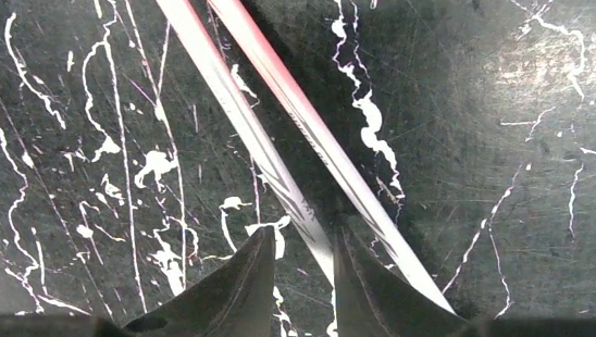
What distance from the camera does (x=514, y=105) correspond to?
128mm

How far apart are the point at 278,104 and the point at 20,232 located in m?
0.140

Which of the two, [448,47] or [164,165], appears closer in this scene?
[448,47]

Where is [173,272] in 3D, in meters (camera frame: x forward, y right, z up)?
(0.198, -0.052, -0.044)

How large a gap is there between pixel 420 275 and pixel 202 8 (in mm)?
113

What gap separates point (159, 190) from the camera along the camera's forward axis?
0.175m

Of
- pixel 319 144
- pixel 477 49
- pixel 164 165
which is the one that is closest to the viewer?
pixel 477 49

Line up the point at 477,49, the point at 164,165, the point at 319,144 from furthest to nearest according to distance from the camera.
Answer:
the point at 164,165 → the point at 319,144 → the point at 477,49

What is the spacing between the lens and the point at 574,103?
12.4 cm

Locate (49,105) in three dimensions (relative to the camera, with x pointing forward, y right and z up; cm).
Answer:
(16.5, -8.7, 2.2)

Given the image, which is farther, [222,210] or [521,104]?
[222,210]

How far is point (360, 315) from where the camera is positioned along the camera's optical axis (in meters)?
0.078

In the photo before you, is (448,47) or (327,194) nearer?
(448,47)

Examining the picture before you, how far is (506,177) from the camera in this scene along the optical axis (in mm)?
140

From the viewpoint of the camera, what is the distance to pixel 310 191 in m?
0.158

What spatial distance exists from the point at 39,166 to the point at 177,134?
64 millimetres

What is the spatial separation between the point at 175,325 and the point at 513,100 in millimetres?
105

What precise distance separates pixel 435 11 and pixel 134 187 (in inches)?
4.79

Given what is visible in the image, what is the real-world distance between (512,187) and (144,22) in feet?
0.398

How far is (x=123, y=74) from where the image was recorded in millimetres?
152

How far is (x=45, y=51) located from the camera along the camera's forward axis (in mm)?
154

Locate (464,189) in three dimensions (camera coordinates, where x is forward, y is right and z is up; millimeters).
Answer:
(145, 52, -7)

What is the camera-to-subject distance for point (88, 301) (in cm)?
22.3
